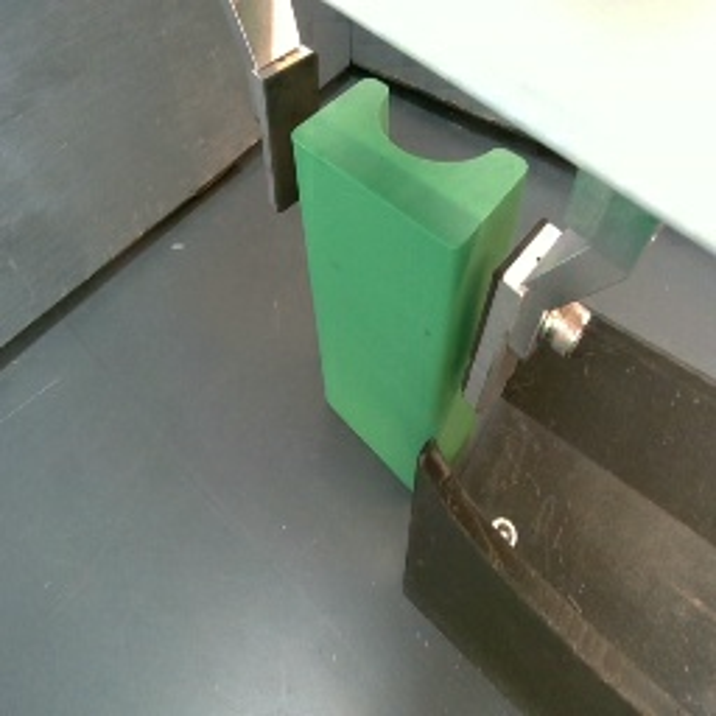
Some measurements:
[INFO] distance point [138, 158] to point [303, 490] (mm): 185
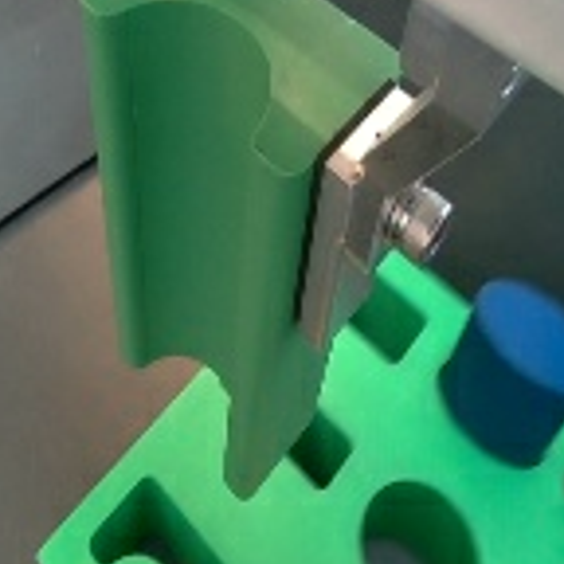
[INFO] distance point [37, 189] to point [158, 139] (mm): 301
